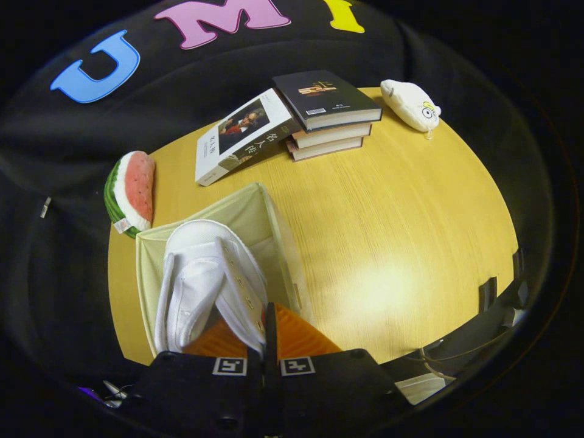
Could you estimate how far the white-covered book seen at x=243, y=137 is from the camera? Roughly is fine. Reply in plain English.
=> 36 cm, roughly.
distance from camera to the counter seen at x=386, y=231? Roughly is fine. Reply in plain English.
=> About 34 cm.
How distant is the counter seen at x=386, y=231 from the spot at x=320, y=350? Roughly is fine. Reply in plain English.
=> That's roughly 31 cm.
